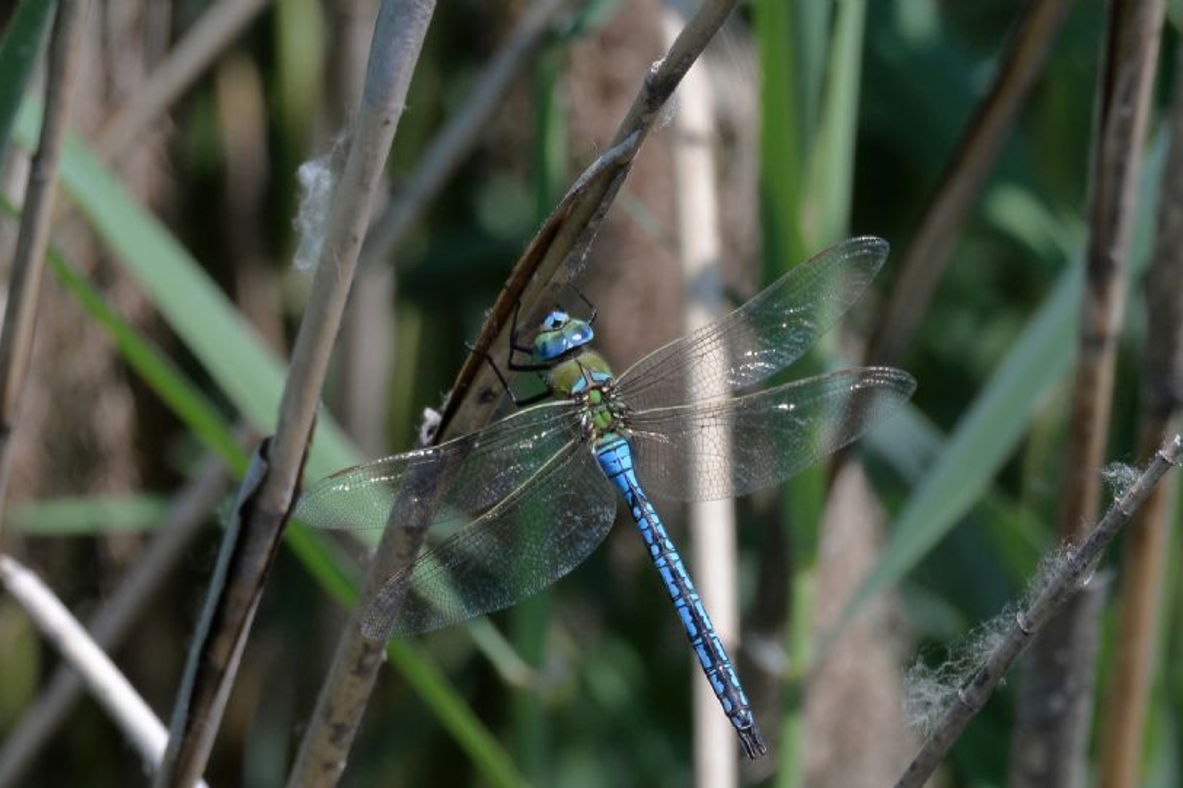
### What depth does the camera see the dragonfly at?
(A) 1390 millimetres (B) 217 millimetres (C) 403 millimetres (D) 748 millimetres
(C)

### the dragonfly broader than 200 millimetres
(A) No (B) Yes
(A)

